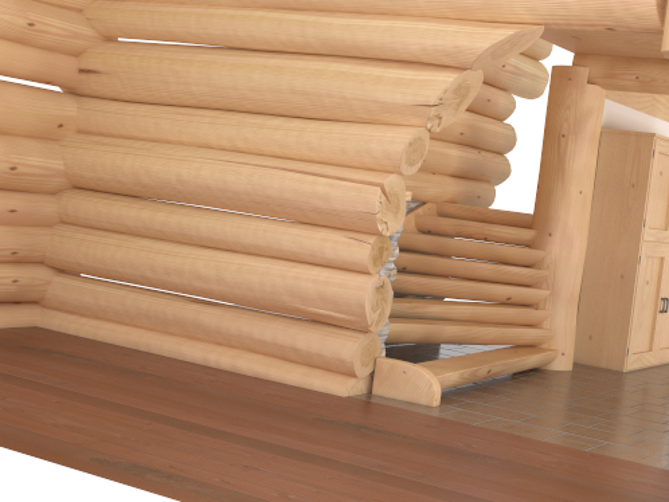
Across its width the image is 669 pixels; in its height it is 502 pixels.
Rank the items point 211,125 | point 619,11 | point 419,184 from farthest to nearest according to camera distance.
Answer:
point 419,184
point 211,125
point 619,11

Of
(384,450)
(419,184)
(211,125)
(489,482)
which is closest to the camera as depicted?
(489,482)

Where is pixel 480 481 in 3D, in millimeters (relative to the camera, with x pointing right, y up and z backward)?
(791, -1247, -6479)

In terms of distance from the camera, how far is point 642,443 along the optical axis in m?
8.08

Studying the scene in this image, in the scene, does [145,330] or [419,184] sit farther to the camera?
[419,184]

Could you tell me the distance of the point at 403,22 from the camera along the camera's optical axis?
8.45 m

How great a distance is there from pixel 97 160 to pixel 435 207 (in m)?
3.60

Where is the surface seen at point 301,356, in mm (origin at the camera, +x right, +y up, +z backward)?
(-235, -768, -8823)

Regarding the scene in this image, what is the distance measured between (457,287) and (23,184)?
3.84m

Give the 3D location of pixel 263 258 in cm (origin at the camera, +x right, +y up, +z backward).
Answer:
(-53, -5, -910)

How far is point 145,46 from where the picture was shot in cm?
993

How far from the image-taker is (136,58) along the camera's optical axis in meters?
9.82

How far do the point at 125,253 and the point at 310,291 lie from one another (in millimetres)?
1839

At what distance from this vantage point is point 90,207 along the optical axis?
10001 mm

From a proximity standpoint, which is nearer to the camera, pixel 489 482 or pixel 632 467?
pixel 489 482

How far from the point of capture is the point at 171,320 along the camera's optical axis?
9503mm

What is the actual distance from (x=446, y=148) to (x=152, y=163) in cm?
340

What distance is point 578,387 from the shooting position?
10348 millimetres

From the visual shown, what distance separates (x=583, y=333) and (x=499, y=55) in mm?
4596

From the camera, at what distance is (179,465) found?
6.13 metres

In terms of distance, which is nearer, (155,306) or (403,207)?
(403,207)

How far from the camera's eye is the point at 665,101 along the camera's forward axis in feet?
44.4

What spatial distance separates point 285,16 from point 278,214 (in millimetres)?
1499
